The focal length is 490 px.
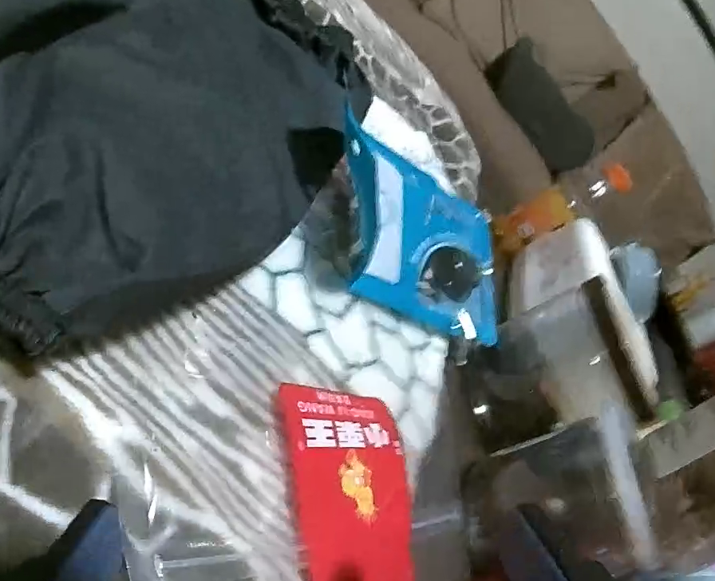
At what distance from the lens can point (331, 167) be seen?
255 mm

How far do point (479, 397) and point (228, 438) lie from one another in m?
0.187

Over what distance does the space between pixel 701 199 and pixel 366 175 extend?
177.2 cm

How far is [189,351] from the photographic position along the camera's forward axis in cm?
14.5

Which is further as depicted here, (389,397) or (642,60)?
(642,60)

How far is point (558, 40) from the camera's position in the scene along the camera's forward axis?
128.2 centimetres

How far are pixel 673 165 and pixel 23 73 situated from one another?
1.817 metres

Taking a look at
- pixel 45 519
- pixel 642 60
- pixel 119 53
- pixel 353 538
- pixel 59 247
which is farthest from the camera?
pixel 642 60

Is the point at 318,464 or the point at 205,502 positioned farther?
the point at 318,464

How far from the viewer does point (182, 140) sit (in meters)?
0.173

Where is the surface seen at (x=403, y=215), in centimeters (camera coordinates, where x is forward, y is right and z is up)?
(25.9, 2.4, 4.0)

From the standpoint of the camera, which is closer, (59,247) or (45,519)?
(45,519)

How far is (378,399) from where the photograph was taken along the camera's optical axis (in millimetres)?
201

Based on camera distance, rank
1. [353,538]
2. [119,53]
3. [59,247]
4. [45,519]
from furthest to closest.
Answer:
[119,53]
[353,538]
[59,247]
[45,519]

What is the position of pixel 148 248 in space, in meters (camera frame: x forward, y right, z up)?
(0.134, -0.060, 0.014)

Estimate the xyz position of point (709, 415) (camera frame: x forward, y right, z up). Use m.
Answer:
(0.170, 0.155, -0.046)

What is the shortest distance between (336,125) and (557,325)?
0.172 m

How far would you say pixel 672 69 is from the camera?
1.447 m

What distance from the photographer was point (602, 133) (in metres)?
1.431

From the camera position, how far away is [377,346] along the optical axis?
22.4 centimetres

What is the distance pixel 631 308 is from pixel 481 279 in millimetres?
169

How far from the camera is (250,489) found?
135mm

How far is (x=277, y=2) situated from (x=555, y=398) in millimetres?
325
